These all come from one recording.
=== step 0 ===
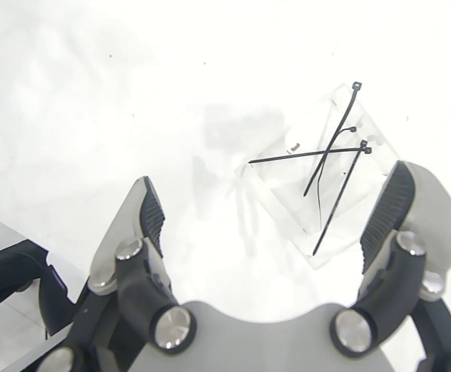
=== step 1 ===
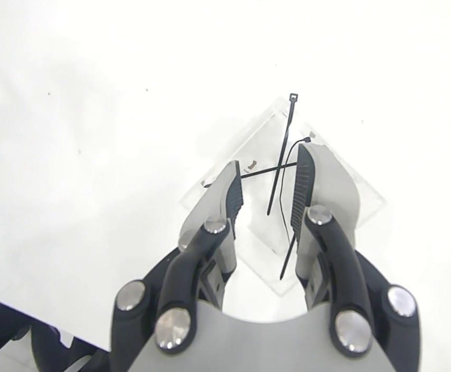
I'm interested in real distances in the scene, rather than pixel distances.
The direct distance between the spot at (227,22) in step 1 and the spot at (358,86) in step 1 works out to 108 mm.
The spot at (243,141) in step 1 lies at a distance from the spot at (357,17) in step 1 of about 121 mm.
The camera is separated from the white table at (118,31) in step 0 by 195 mm.
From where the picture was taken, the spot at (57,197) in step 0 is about 250 mm away.
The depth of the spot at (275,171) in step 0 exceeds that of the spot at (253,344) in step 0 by 134 mm.
